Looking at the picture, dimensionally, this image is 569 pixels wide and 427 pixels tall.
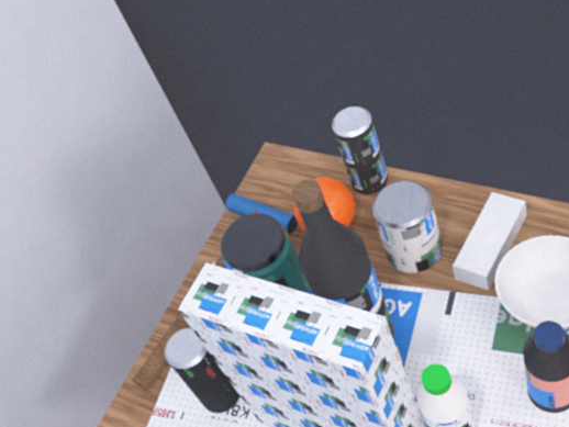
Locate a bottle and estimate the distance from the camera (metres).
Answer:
[551, 368], 0.904 metres

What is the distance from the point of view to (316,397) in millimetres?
880

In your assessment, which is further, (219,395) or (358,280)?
(219,395)

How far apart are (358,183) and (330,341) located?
0.46 meters

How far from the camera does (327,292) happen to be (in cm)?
95.9

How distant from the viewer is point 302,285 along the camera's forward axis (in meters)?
1.14

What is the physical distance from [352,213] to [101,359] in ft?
1.64

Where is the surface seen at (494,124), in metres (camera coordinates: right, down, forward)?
(0.517, -0.219, 2.141)

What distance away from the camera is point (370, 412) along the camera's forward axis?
839mm

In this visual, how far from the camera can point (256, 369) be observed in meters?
0.90

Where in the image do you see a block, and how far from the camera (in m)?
(489,240), 1.099 m

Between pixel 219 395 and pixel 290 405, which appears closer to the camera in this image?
pixel 290 405

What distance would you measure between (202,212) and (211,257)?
32.6cm

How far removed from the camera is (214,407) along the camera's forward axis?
1.08 metres

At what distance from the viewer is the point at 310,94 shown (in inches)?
93.58

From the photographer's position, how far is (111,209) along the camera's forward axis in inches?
52.77

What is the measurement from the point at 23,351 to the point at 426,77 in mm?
1411

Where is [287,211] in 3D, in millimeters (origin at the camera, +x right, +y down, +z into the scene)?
(4, -3, 1261)

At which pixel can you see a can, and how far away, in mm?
(408, 226), 1056 mm
